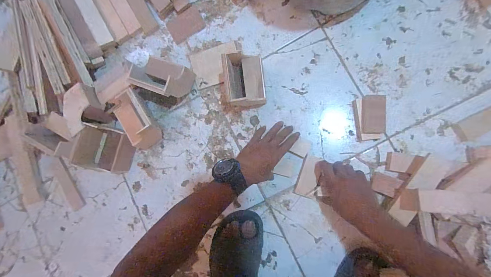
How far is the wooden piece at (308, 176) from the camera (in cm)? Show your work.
Edge pixels: (316, 156), (302, 196)
Real span ≈ 9.4 cm
Span in pixels = sqrt((316 - 302)^2 + (196 - 156)^2) = 42 px
Focal length ≈ 230 px
Distance = focal length * real span / span in pixels = 230 * 9.4 / 42 = 51.5 cm
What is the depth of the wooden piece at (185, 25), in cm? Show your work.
Edge pixels: (170, 34), (201, 15)
Real span ≈ 9.3 cm
Span in pixels = sqrt((201 - 170)^2 + (34 - 15)^2) = 36 px
Distance = focal length * real span / span in pixels = 230 * 9.3 / 36 = 59.4 cm
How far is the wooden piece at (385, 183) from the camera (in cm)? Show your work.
Edge pixels: (371, 177), (400, 187)
Real span ≈ 6.6 cm
Span in pixels = sqrt((400 - 371)^2 + (187 - 177)^2) = 31 px
Distance = focal length * real span / span in pixels = 230 * 6.6 / 31 = 49.0 cm
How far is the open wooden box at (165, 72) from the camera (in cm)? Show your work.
Edge pixels: (124, 63), (193, 85)
Real span ≈ 17.0 cm
Span in pixels = sqrt((193 - 124)^2 + (85 - 63)^2) = 72 px
Distance = focal length * real span / span in pixels = 230 * 17.0 / 72 = 54.3 cm
